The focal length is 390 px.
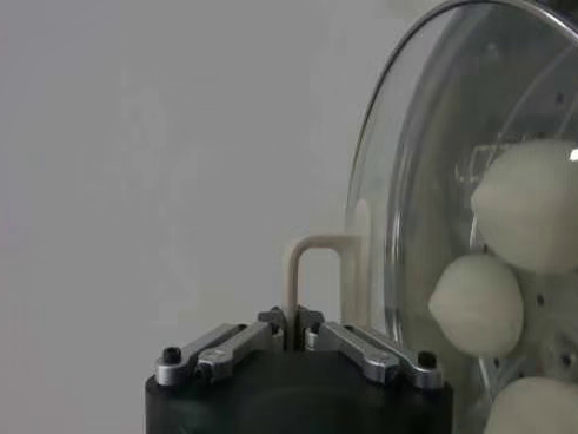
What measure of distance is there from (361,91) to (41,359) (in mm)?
541

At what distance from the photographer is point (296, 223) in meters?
0.506

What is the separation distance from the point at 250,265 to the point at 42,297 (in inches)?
10.88

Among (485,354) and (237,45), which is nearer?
(485,354)

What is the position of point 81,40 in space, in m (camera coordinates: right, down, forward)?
(-0.268, -0.228, 0.488)

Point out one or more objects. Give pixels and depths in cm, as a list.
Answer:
- steamed baozi [540,205]: 20.8 cm

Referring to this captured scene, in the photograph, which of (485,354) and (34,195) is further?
(34,195)

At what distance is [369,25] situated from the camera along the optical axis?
1.634 feet

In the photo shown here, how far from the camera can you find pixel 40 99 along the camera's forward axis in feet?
1.610

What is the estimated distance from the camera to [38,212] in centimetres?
49.3

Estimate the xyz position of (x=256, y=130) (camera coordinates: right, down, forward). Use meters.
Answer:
(-0.043, -0.112, 0.503)

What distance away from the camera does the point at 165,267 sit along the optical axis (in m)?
0.502

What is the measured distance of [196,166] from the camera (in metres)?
0.509

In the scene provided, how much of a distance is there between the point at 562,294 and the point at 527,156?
8.6 cm

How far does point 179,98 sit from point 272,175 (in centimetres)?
15.8

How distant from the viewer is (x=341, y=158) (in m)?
0.504

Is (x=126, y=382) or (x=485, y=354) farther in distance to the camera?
(x=126, y=382)

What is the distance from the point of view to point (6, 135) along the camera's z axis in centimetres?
48.8
